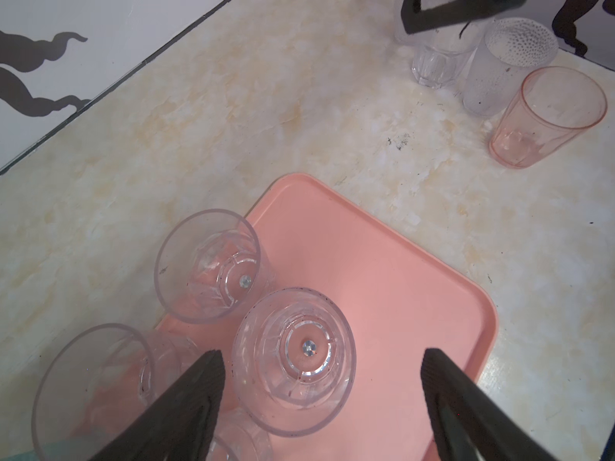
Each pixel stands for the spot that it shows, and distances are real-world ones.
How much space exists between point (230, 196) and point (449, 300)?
0.271 meters

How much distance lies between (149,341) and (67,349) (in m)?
0.059

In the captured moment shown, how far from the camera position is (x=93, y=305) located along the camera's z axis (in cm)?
30.6

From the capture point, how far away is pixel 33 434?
183 millimetres

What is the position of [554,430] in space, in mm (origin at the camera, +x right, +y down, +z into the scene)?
(211, 159, 216)

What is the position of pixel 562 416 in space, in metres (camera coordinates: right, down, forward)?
(0.220, 0.150, 0.218)

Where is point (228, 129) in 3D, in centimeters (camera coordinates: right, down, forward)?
(-11.0, -13.4, 36.3)

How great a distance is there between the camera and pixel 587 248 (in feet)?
0.836

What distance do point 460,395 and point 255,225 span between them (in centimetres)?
26.3

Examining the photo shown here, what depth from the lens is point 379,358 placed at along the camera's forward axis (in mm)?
248

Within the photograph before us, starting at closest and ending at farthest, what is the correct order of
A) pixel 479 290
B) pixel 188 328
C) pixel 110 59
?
pixel 479 290 < pixel 188 328 < pixel 110 59

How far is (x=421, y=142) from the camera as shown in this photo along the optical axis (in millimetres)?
319

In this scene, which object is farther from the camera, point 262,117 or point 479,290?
point 262,117

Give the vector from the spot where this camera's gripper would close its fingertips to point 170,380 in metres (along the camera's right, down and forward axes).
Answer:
(-0.105, 0.057, 0.105)

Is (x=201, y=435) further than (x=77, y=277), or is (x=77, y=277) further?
(x=77, y=277)

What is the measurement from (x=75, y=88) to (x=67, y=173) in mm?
150

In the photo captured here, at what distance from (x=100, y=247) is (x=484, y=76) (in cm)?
48.9

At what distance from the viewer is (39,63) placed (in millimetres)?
381

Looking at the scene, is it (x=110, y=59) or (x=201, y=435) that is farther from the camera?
(x=110, y=59)

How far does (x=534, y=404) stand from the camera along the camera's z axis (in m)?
0.223

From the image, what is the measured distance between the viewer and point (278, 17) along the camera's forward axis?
0.430 meters

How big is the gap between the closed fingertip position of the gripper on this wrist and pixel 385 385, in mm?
183

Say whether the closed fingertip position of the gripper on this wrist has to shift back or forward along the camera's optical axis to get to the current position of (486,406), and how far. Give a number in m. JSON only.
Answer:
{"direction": "back", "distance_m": 0.031}

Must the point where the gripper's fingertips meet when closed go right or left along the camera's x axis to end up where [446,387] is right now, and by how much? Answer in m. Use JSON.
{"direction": "right", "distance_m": 0.038}

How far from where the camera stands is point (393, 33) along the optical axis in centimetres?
38.6

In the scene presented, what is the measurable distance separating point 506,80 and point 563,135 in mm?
80

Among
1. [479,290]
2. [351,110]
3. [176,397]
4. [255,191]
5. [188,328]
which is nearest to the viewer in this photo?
[176,397]
